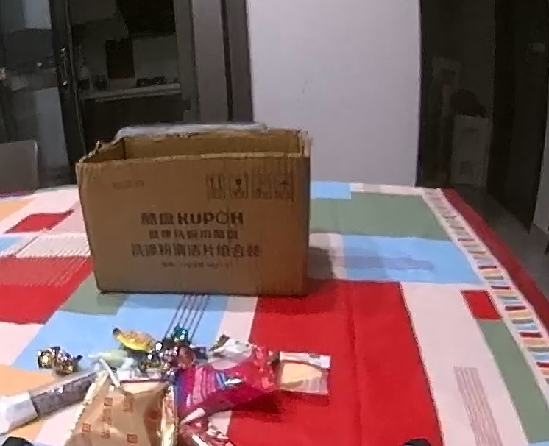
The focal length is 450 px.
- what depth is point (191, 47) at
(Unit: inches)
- 70.0 inches.
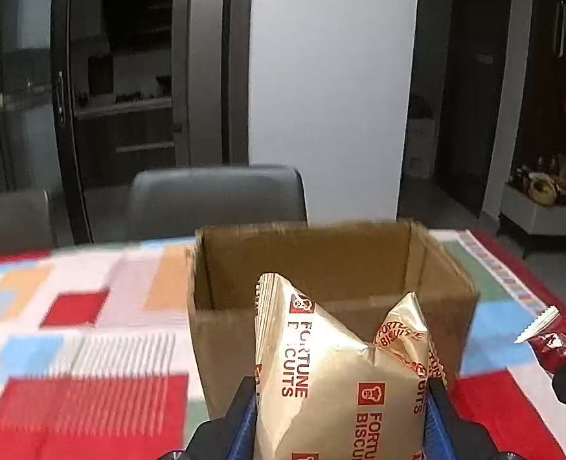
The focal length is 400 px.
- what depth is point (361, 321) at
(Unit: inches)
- 11.0 inches.
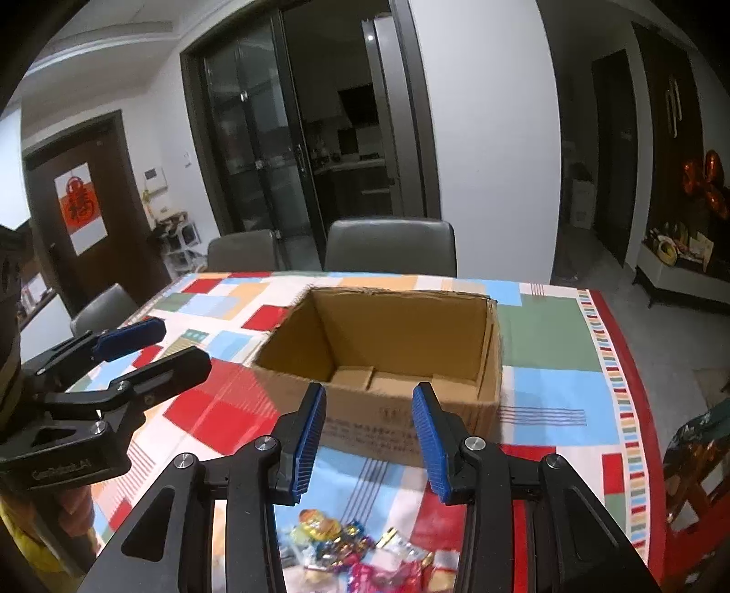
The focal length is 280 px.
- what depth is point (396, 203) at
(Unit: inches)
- 62.6 inches.
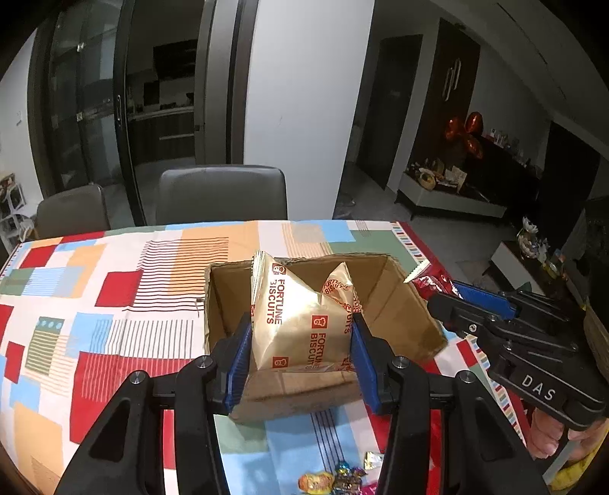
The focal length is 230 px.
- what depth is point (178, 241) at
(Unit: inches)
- 19.2 inches.
